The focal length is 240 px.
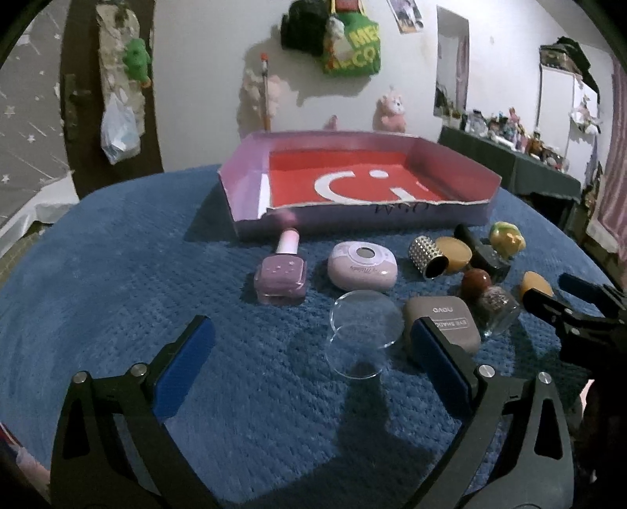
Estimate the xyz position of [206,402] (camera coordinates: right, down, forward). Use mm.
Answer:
(-55, 81, 101)

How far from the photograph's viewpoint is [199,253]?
0.676 feet

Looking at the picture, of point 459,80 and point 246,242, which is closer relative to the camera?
point 246,242

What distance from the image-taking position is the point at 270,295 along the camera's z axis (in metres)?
0.157

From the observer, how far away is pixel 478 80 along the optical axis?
1.107 m

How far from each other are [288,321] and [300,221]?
9.3cm

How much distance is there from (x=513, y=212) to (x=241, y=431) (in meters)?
0.463

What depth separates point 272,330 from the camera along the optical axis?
0.144 m

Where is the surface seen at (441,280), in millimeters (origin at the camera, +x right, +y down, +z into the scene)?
(108, 25, 179)

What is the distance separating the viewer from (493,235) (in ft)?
0.663

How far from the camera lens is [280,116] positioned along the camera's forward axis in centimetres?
121.7

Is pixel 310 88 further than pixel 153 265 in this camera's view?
Yes

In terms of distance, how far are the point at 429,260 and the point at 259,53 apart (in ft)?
4.581

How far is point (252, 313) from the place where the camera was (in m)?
0.154

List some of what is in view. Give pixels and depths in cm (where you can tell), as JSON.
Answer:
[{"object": "purple nail polish bottle", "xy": [280, 274], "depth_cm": 15.9}, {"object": "taupe eyeshadow compact", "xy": [443, 321], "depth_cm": 12.4}, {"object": "studded cap", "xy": [427, 257], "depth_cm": 17.2}, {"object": "clear plastic cup", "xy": [363, 333]}, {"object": "shallow pink cardboard tray", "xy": [251, 188], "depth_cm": 32.9}, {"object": "pale pink oval case", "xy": [361, 265], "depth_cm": 16.0}]

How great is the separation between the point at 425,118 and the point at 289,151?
1396 mm

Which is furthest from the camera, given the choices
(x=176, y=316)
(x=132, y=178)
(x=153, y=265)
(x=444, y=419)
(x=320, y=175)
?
(x=132, y=178)

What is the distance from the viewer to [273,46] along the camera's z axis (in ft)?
3.137
